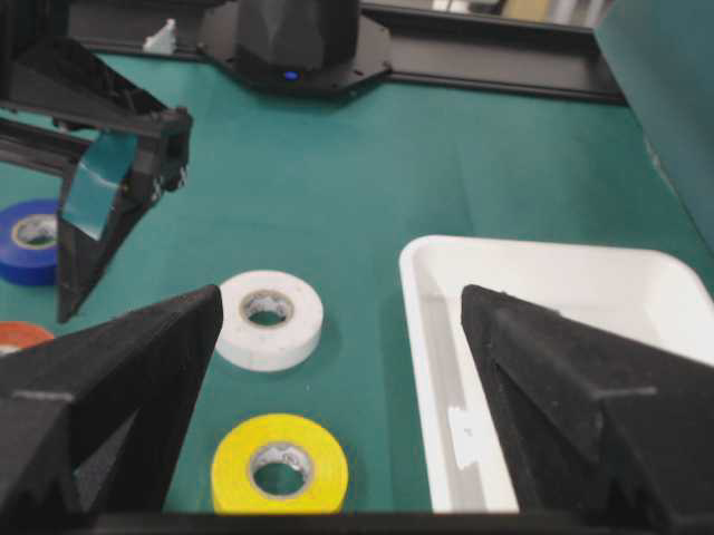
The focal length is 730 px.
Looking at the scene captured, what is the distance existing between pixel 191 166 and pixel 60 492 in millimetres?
531

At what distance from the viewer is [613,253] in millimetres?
523

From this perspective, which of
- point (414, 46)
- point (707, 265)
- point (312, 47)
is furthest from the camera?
point (414, 46)

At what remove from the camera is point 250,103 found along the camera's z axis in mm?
684

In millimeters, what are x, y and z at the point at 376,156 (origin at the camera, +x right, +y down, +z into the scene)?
(22, -108, 647)

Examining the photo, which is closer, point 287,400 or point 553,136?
point 287,400

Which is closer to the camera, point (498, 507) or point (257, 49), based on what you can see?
point (498, 507)

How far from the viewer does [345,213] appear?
0.579 metres

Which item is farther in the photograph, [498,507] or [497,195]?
[497,195]

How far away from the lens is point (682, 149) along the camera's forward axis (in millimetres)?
657

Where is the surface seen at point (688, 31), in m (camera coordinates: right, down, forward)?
(0.310, -0.227, 0.665)

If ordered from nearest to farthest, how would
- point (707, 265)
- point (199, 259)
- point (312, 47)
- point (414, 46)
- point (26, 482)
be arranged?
point (26, 482)
point (199, 259)
point (707, 265)
point (312, 47)
point (414, 46)

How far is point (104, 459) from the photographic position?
0.397 feet

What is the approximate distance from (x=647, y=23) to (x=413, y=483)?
56.7cm

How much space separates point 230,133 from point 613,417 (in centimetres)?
59.3

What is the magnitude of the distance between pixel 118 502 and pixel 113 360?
2.7 cm

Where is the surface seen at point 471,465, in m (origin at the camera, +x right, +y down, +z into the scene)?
(0.069, 0.109, 0.421)

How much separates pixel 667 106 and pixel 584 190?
0.417ft

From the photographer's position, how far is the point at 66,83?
0.289m

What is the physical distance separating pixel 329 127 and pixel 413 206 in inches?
5.10

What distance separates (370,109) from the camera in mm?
706

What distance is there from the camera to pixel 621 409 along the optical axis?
8.5cm

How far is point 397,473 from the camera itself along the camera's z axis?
411mm
